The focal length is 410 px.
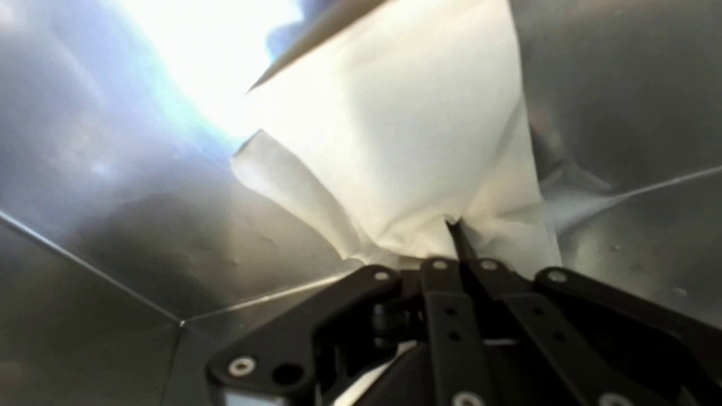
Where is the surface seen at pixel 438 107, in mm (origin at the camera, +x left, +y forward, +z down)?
(-22, 124, -29)

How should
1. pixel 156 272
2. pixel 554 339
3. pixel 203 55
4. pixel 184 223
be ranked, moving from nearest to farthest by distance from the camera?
pixel 554 339 < pixel 203 55 < pixel 184 223 < pixel 156 272

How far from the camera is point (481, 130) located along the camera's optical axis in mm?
131

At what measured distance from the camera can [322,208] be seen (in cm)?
15.0

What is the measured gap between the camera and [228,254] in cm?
17.5

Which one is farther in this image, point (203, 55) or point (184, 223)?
point (184, 223)

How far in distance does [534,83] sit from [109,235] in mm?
162

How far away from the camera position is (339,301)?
10.7 cm

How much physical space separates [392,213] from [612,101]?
0.079 meters

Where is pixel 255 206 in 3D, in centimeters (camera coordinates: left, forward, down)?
(4.0, 15.4, 0.1)

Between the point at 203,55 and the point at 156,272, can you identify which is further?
the point at 156,272

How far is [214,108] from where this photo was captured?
12.2 centimetres

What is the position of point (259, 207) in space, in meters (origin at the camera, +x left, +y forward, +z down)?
(0.039, 0.155, 0.001)

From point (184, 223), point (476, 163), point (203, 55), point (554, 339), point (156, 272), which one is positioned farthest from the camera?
point (156, 272)

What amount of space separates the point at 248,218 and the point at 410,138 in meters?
0.071

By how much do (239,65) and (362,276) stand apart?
2.67 inches

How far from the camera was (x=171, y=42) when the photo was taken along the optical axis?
0.350 ft

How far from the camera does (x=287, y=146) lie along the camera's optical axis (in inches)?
5.21

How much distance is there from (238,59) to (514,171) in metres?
0.095

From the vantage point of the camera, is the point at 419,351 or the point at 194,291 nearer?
the point at 419,351

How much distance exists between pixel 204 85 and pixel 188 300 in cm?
12.2

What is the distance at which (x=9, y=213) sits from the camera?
148 mm

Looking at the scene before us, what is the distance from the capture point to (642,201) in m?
0.165
